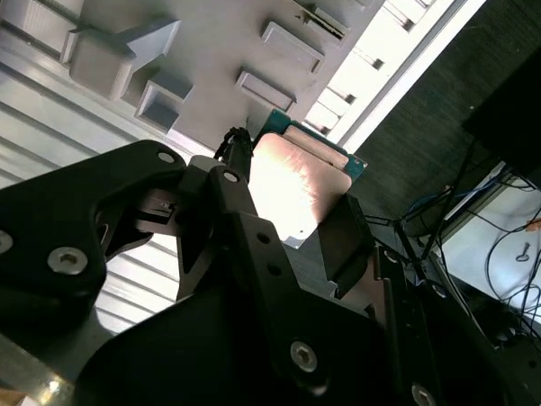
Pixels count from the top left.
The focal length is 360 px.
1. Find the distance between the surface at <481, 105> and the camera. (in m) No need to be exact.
1.18
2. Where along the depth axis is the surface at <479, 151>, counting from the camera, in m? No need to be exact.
1.26
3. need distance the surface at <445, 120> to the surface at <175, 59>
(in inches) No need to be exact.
45
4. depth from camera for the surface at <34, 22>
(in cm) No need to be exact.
31
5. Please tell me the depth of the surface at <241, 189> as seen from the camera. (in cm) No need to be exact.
11
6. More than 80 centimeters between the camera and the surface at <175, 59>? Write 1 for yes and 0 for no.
0
